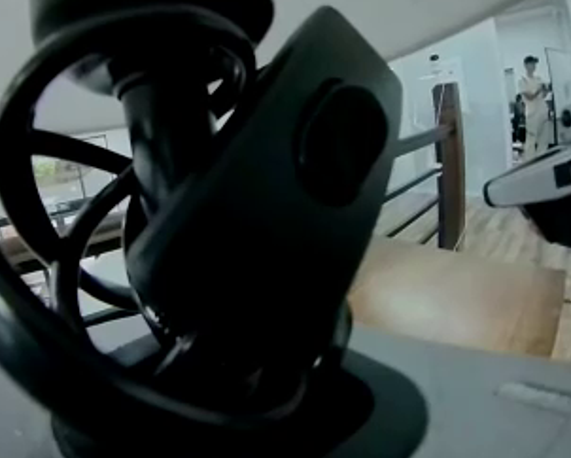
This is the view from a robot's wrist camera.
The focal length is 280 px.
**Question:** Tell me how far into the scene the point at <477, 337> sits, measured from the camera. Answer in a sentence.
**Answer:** The distance from the camera to the point at <477, 337> is 20.0 inches.

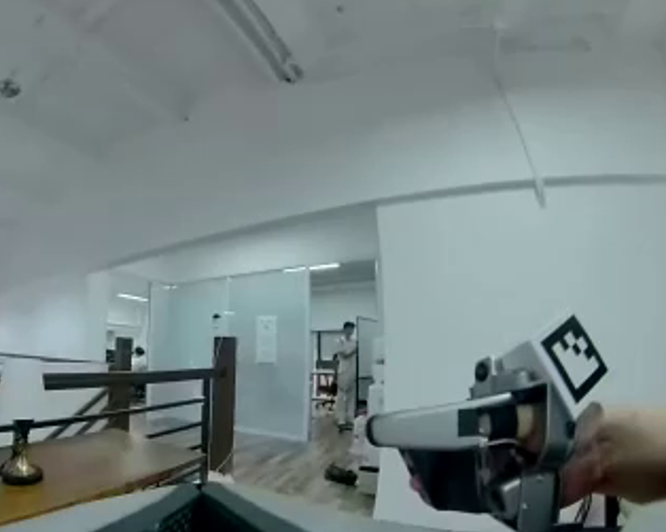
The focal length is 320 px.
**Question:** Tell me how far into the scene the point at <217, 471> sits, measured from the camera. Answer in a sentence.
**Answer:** The distance from the camera to the point at <217, 471> is 81.5 inches.

